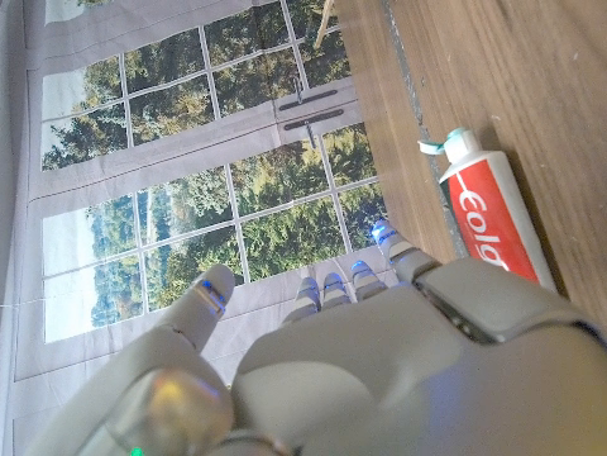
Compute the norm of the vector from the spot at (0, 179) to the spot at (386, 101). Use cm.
81.0 centimetres
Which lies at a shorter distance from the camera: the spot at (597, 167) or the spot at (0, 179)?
the spot at (597, 167)
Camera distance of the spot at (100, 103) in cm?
68.3 centimetres
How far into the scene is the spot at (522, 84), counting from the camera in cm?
13.6 centimetres
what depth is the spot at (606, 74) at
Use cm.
9.7 centimetres
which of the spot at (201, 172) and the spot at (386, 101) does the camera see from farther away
the spot at (201, 172)
